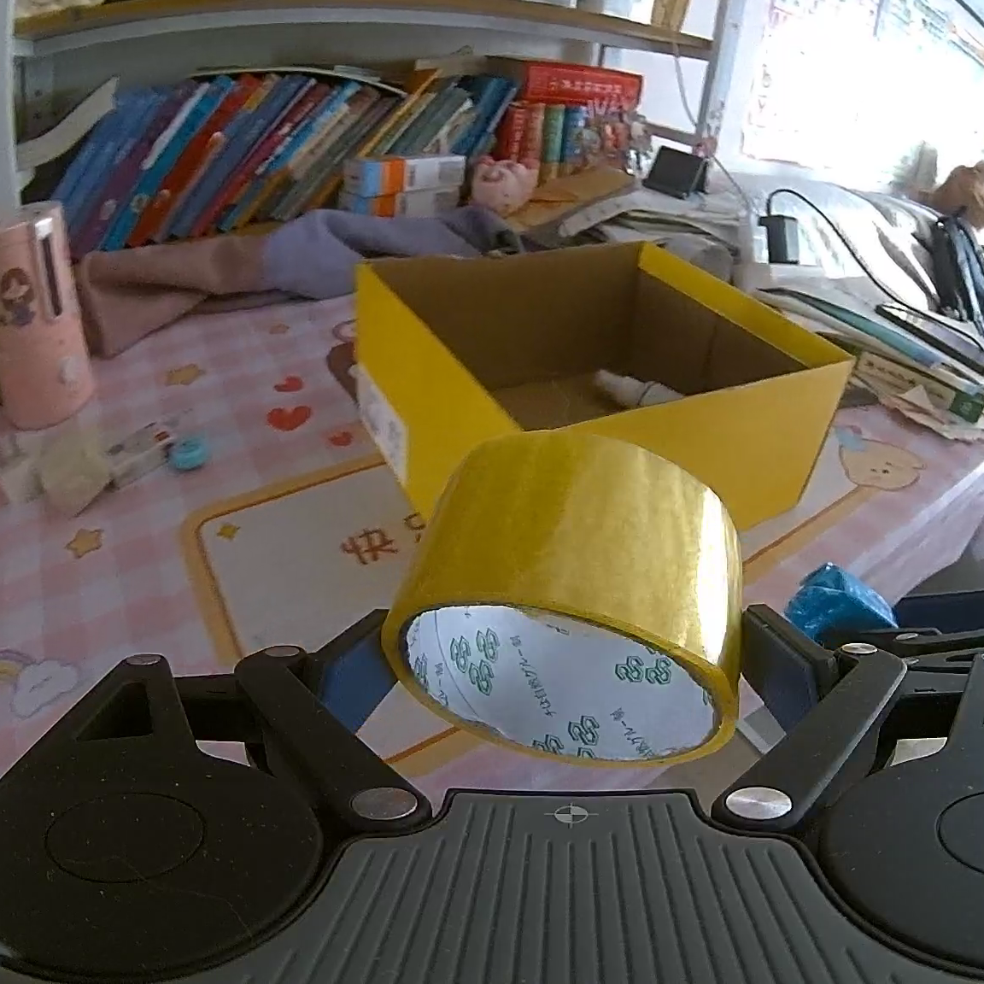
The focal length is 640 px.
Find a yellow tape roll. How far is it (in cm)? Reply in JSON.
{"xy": [569, 584], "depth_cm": 10.9}
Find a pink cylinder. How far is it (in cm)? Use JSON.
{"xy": [61, 388], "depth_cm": 37.5}
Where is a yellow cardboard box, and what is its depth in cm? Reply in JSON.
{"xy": [441, 365], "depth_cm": 30.0}
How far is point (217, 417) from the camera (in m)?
0.42
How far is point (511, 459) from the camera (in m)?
0.13
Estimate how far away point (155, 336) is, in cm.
51.0
